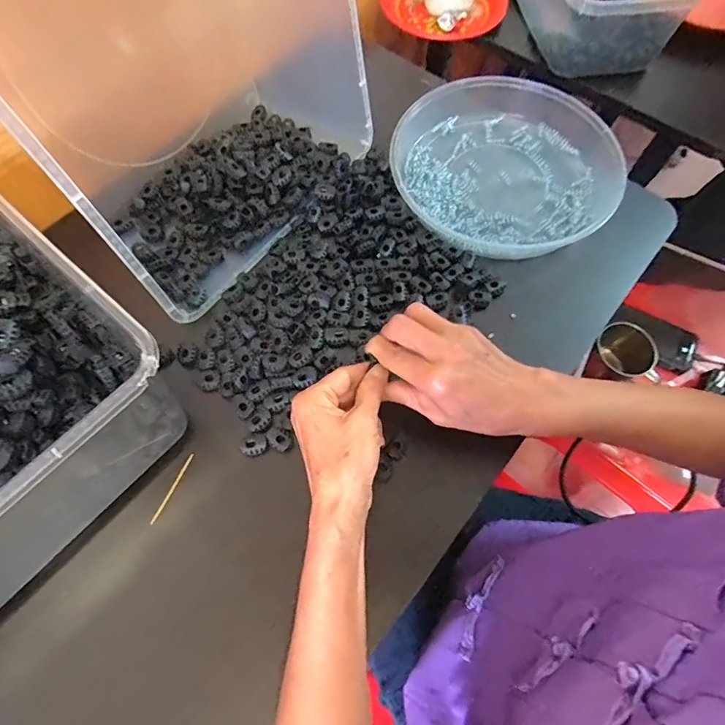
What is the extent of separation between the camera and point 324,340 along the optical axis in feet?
1.320

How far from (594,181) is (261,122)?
37.6 cm

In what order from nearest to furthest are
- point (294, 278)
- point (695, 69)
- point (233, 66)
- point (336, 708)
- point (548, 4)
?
point (336, 708) < point (294, 278) < point (233, 66) < point (548, 4) < point (695, 69)

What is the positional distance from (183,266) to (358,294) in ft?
0.560

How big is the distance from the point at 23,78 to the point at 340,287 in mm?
375

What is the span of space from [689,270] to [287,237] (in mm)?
651

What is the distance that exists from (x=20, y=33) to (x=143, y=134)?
0.412 ft

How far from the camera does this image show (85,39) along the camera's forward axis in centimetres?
43.6

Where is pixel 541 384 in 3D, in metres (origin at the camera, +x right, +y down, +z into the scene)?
(0.129, 0.016, 0.318)

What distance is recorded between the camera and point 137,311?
40.2 cm

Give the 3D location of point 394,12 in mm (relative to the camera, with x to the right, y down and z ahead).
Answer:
(43, -470, 593)

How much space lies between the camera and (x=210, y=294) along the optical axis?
0.420 metres

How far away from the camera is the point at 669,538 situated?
30.8 centimetres

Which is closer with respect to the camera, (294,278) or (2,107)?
(2,107)

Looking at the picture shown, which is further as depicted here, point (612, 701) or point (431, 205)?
point (431, 205)

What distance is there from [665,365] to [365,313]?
0.561 meters

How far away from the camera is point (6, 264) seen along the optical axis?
32.2cm

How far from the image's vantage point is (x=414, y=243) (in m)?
0.445

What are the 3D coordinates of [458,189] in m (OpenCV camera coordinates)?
(0.103, -0.186, 0.474)

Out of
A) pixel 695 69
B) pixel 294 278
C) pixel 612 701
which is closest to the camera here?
pixel 612 701

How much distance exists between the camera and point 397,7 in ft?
1.978

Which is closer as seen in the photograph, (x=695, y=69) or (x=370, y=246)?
(x=370, y=246)

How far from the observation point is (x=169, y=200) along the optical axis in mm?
458
